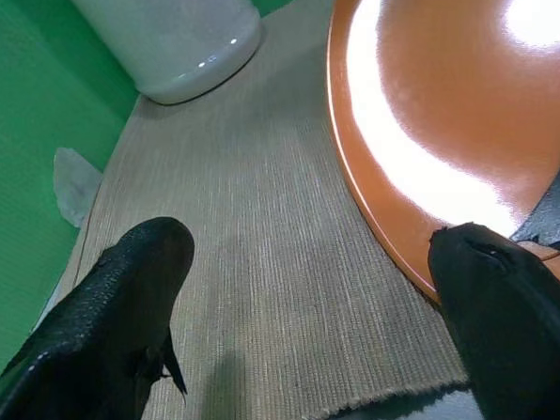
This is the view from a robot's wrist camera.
larger camera distance the surface at (552,227) or the surface at (90,2) = the surface at (90,2)
line length the surface at (410,217) to the surface at (445,9) = 9.7 centimetres
farther item, the surface at (57,150) vs the surface at (385,356) = the surface at (57,150)
farther of the surface at (410,217) and the surface at (445,9) = the surface at (445,9)
